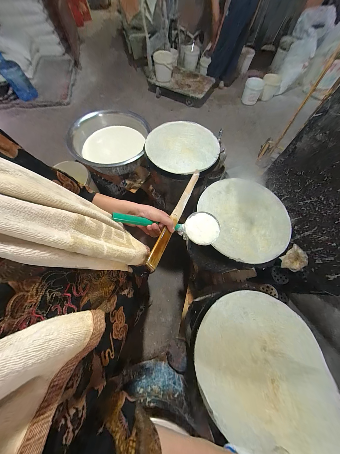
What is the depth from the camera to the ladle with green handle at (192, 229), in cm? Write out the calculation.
Edge pixels: (113, 220), (218, 220)
Actual span across the view ≈ 28.6 cm
Apparent span = 218 - 113 = 105 px
Focal length ≈ 150 px
Distance = focal length × actual span / apparent span = 150 × 28.6 / 105 = 40.9 cm
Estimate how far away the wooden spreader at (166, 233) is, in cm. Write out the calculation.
Edge pixels: (197, 170), (148, 269)
Actual span across the view ≈ 32.2 cm
Apparent span = √((197 - 148)² + (269 - 170)²) = 110 px
Distance = focal length × actual span / apparent span = 150 × 32.2 / 110 = 43.9 cm
